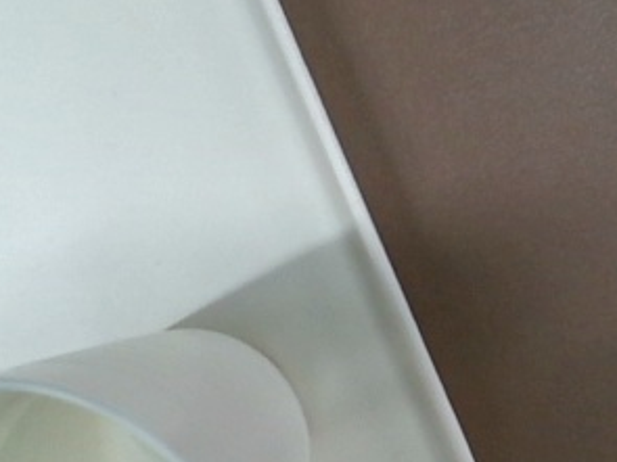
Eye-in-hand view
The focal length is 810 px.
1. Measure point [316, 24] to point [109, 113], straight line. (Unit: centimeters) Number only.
5.4
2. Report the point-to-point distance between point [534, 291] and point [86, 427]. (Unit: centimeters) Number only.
11.2
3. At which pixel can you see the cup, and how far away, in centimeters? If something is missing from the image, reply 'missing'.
[189, 394], 14.4 cm
